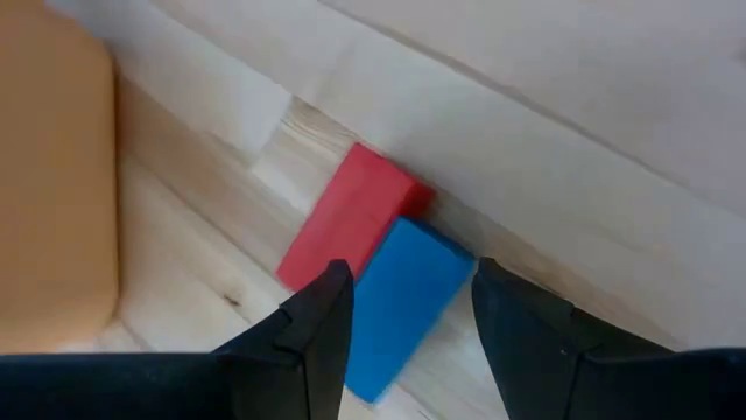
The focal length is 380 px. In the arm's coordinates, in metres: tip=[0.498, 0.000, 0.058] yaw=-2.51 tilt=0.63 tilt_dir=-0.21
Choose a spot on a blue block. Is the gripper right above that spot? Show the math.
Blue block: at (402, 303)
Going straight down, the gripper lands at: (429, 276)
Error right in the image ≈ -0.009 m
Error up in the image ≈ -0.009 m
Image right, in the arm's axes = (cos(yaw), sin(yaw)) = (cos(-2.51), sin(-2.51)) = (-0.807, -0.590)
Image up, in the arm's axes = (-sin(yaw), cos(yaw)) = (0.590, -0.807)
Move = error right × image right + error up × image up = -0.009 × (-0.807, -0.590) + (-0.009) × (0.590, -0.807) = (0.002, 0.013) m
Target = tip + move = (0.498, 0.000) + (0.002, 0.013) = (0.500, 0.013) m
Distance to move = √(0.002² + 0.013²) = 0.013 m
Lined up (within 0.02 m)? 0.013 < 0.02, so yes
